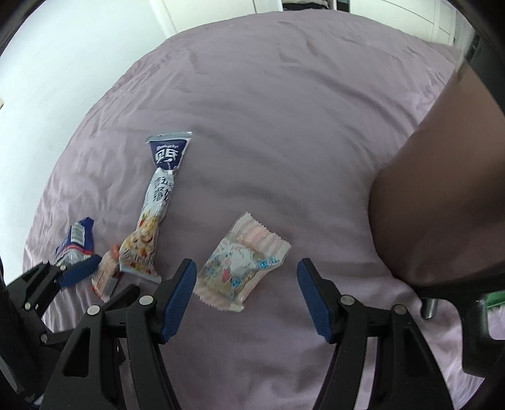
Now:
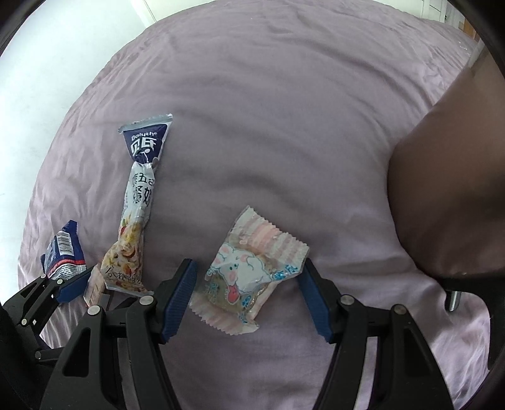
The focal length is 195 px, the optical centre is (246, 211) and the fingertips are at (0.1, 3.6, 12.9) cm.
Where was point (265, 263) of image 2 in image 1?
[254, 254]
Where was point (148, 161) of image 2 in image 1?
[170, 168]
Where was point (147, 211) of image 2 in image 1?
[165, 208]
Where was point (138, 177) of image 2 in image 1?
[160, 180]
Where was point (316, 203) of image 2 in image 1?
[302, 213]
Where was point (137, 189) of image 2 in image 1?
[159, 189]
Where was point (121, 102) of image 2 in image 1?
[145, 113]
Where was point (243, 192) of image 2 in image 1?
[244, 200]
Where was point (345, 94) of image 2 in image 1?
[338, 122]
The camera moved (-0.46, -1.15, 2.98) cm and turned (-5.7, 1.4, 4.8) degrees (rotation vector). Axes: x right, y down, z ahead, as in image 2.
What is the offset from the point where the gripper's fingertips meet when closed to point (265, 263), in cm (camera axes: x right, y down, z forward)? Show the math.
In image 1: (254, 254)
Lens distortion: small
Without the rotation = (254, 254) rotated by (5.7, -1.4, -4.8) degrees = (252, 233)
Disparity in y = 233 - 263 = -30 px
Pixels from centre = 233 - 211 = 22 px
Depth = (focal length × move down - pixels from centre × move ahead) / disparity = (195 × (-1.15) - 22 × 2.98) / (-30) = (-224.25 - 65.56) / (-30) = -289.81 / (-30) = 9.7 cm
Right of the camera = (x - centre x) × depth / focal length = (265 - 246) × 9.7 / 195 = 0.9 cm
Down from the camera = (y - centre y) × depth / focal length = (263 - 211) × 9.7 / 195 = 2.6 cm
From the fingertips = (right, down, depth) - fingertips = (0.9, 2.6, 9.7) - (0.1, 3.6, 12.9) = (0.8, -1.0, -3.2) cm
Is that point where the fingertips would close? no
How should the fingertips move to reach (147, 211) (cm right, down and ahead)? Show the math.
In image 1: (165, 208)
Lens distortion: small
Without the rotation = (165, 208) rotated by (5.7, -1.4, -4.8) degrees = (158, 196)
Disparity in y = 196 - 211 = -15 px
Pixels from centre = 196 - 211 = -15 px
Depth = (focal length × move down - pixels from centre × move ahead) / disparity = (195 × (-1.15) - (-15) × 2.98) / (-15) = (-224.25 - (-44.7)) / (-15) = -179.55 / (-15) = 12.0 cm
Right of the camera ≈ -6.7 cm
Down from the camera ≈ 0.0 cm
From the fingertips = (right, down, depth) - fingertips = (-6.7, 0.0, 12.0) - (0.1, 3.6, 12.9) = (-6.8, -3.6, -0.9) cm
Is that point where the fingertips would close? no
